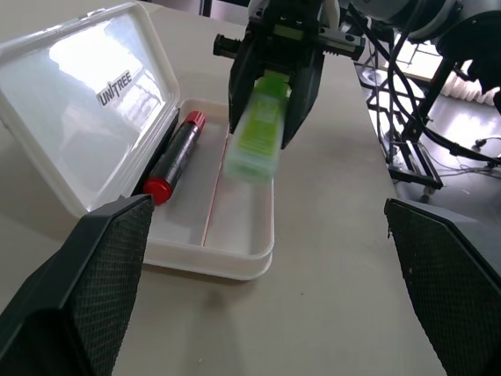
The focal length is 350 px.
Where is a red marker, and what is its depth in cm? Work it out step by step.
Pixel: (173, 156)
Endpoints: (164, 151), (185, 162)
Apparent span = sqrt((185 - 164)^2 + (162 - 151)^2) = 24 px
True span: about 1.7 cm
Distance = focal length * true span / apparent span = 350 * 1.7 / 24 = 24.8 cm
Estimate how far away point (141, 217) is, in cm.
9.2
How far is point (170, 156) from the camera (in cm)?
24.0
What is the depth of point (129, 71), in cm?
25.7
